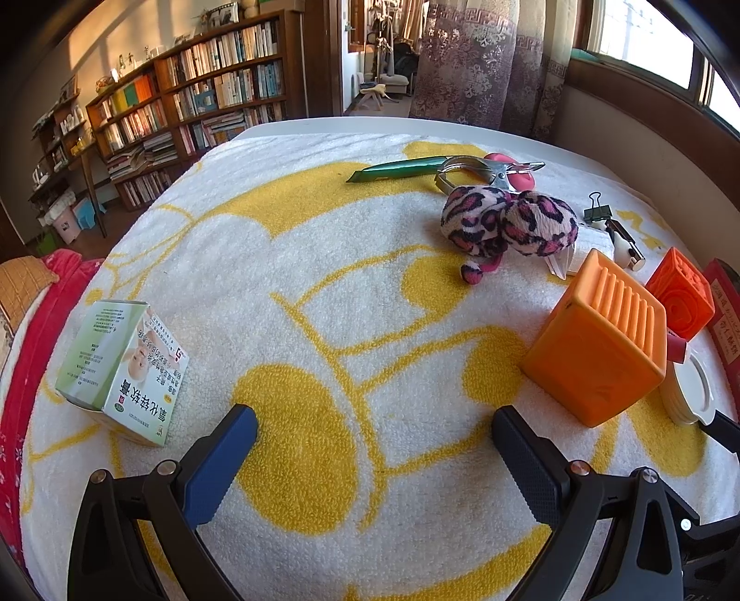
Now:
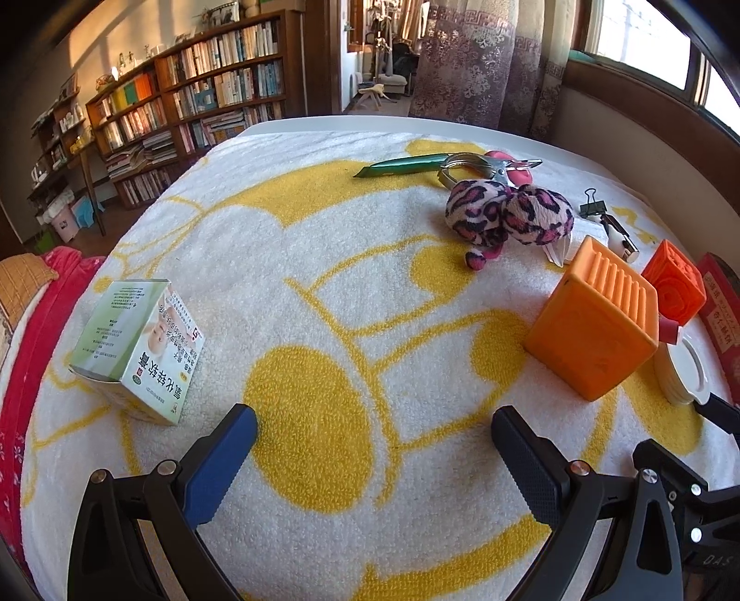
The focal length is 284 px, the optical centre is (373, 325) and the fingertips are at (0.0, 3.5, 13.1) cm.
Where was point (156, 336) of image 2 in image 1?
[136, 361]
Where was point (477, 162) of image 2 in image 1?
[476, 165]
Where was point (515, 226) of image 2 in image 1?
[515, 237]
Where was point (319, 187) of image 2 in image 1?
[310, 194]
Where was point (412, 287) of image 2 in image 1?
[403, 303]
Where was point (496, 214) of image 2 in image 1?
[494, 223]
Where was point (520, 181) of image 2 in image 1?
[521, 187]
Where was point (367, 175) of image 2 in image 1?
[361, 180]
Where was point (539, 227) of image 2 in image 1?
[540, 238]
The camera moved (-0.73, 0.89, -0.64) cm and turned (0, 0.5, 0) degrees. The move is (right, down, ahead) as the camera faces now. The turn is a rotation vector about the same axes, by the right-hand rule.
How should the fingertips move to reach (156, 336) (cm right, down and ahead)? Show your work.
In image 1: (136, 361)
Lens distortion: too large to triangulate
Depth by eye ~ 8.9 cm
Right of the camera ~ -8.7 cm
Down from the camera ~ 0.4 cm
Offset = (right, down, depth) - fingertips = (-8.7, 0.4, 8.9) - (0.0, 3.5, 13.1) = (-8.7, -3.1, -4.2) cm
Would closing now pinch that exact spot? no
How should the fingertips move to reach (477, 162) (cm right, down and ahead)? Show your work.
In image 1: (476, 165)
Lens distortion: too large to triangulate
Depth by eye ~ 22.5 cm
Right of the camera ~ 9.8 cm
Down from the camera ~ -15.5 cm
Offset = (right, down, depth) - fingertips = (9.8, -15.5, 22.5) - (0.0, 3.5, 13.1) = (9.8, -19.0, 9.4) cm
Would closing now pinch that exact spot? no
